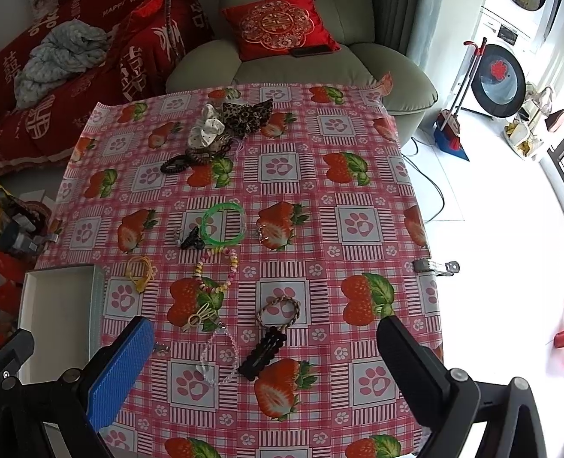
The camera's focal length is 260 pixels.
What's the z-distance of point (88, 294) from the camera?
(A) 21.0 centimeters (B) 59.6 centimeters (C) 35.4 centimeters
C
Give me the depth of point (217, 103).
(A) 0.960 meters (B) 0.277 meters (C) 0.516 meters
C
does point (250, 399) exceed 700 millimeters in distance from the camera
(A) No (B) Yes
A
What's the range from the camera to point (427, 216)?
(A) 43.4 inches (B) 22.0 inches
A
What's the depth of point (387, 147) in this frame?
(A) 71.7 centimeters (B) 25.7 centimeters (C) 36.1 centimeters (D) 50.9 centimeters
D
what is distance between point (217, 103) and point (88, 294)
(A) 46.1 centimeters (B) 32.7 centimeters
A
